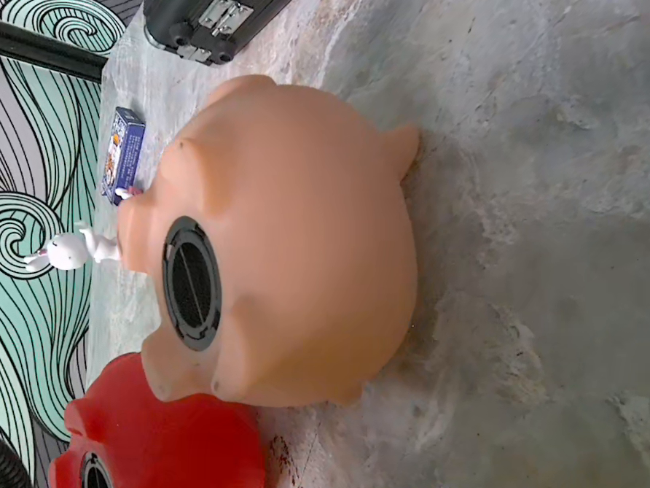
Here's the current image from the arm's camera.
<question>right or left: where does the peach-pink plastic piggy bank at pixel 268,227 have to go to get to the red piggy bank at pixel 166,465?</question>
<answer>left</answer>
<question>Is the peach-pink plastic piggy bank at pixel 268,227 small enough across to fit between gripper fingers set to 0.07 meters?</question>
<answer>nope</answer>
<question>Against the peach-pink plastic piggy bank at pixel 268,227, is the red piggy bank at pixel 166,465 nearer to or farther from the camera? Reply closer or farther.</question>
<answer>farther</answer>
